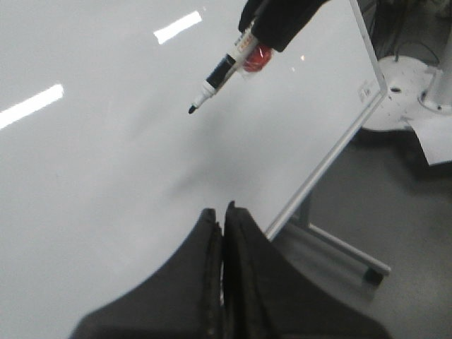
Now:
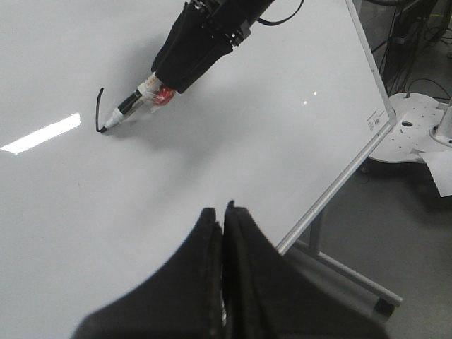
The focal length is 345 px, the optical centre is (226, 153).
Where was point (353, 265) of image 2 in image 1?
[343, 235]
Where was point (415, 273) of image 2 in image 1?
[404, 241]
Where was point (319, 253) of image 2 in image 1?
[310, 225]
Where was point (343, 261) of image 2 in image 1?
[333, 232]
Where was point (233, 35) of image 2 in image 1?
moved
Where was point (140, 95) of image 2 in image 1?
moved
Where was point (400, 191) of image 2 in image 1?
[388, 160]
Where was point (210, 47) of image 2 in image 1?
moved
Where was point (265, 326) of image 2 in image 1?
on the gripper
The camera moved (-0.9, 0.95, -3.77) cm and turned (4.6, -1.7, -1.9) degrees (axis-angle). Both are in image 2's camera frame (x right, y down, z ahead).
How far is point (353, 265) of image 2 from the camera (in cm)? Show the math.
In image 1: (343, 235)
Lens distortion: small
Without the rotation = (343, 235) rotated by (-4.6, 1.7, 1.9) degrees = (354, 270)
Shift in y = 270 - 265 = 5 px, too small to triangulate
Estimated depth ≈ 146.4 cm
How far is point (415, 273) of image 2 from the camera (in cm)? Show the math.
In image 1: (404, 241)
Lens distortion: small
Without the rotation = (404, 241) rotated by (-4.6, 1.7, 1.9) degrees = (418, 279)
Shift in y = 279 - 273 = 6 px, too small to triangulate
Estimated depth ≈ 141.9 cm
